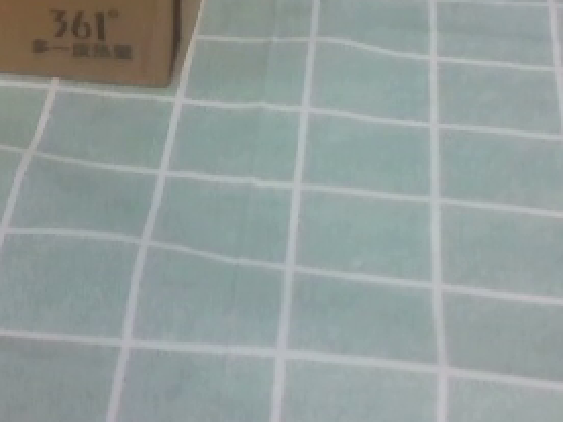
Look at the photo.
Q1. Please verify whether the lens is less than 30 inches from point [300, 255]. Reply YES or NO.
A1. YES

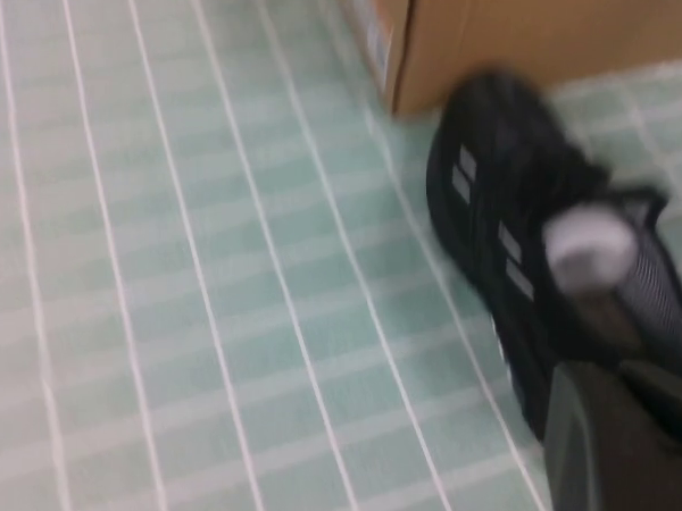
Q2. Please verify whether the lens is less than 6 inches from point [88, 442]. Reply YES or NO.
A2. NO

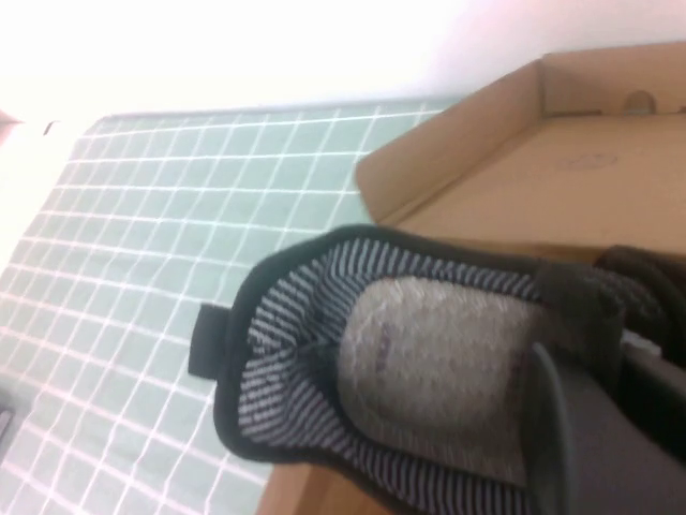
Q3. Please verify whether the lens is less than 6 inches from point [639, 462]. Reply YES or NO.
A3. YES

